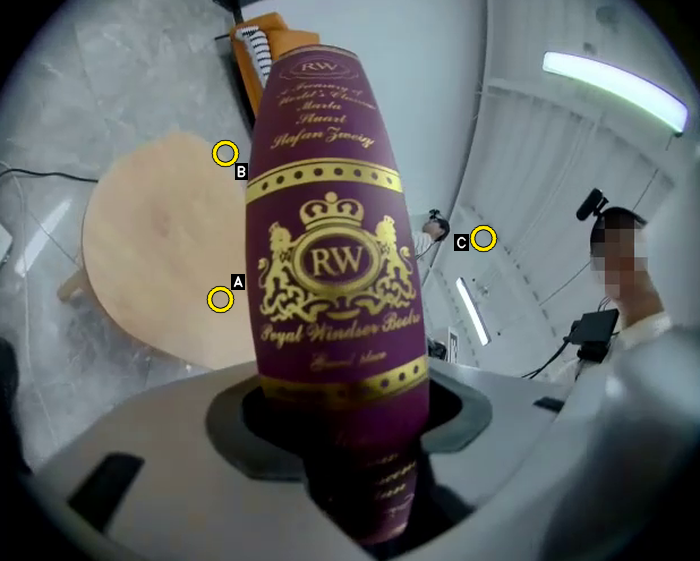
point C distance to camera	205 centimetres.
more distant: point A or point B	Point B.
